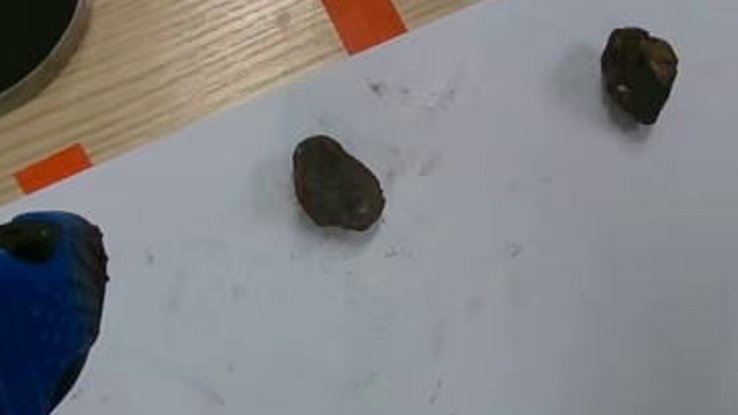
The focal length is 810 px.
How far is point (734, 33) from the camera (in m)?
0.26
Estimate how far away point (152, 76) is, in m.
0.23
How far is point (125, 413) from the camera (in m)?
0.21
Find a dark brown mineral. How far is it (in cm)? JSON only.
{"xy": [340, 195], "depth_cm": 21.8}
